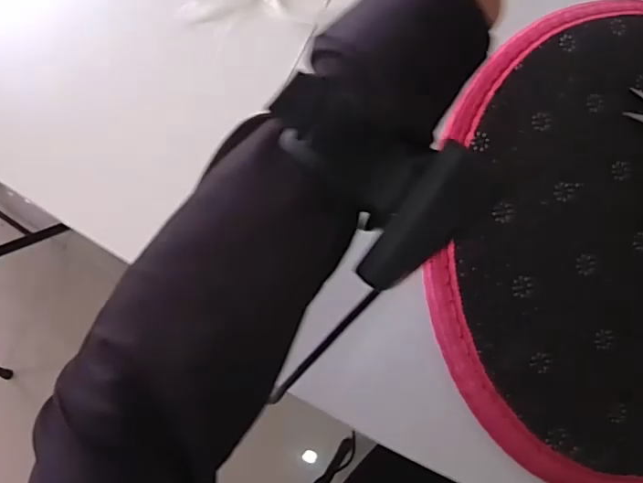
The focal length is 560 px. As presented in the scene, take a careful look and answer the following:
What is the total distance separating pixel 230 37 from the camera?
375 mm

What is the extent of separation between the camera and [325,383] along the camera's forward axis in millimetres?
310

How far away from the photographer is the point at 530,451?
27.7 cm

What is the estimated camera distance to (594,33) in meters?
0.32

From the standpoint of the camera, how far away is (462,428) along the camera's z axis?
29.0cm

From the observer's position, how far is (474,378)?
292 millimetres

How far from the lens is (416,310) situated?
0.31m
